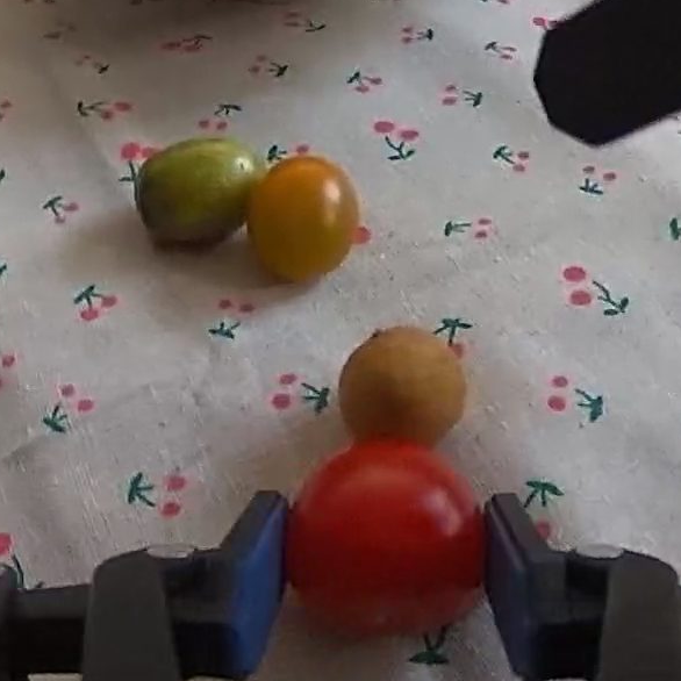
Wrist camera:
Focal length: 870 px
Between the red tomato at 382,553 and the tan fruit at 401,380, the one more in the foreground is the red tomato.
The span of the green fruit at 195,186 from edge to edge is 3 centimeters.
